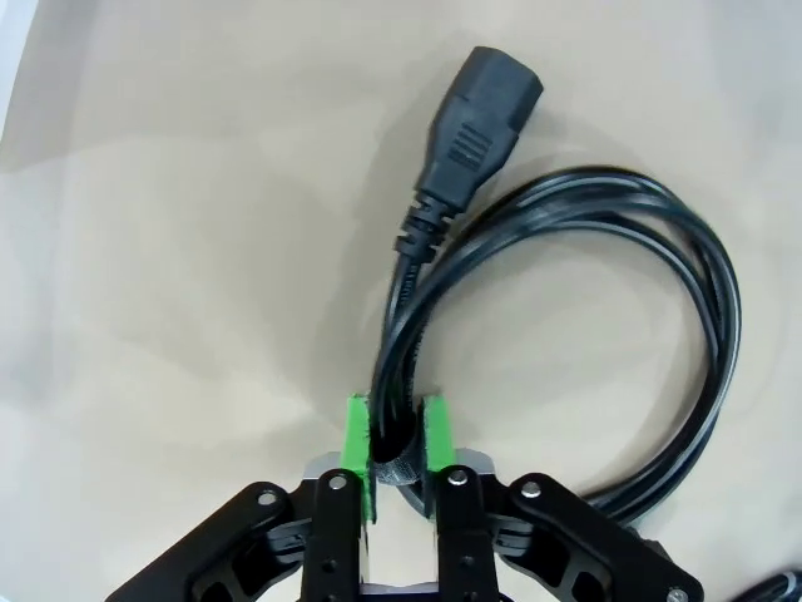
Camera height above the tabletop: 5.3 inches
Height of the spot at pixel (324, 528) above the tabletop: 2.6 inches
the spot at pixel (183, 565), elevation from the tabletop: 3.2 inches
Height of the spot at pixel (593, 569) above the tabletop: 3.1 inches
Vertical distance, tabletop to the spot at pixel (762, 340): 0.0 inches
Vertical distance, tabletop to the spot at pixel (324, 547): 2.9 inches
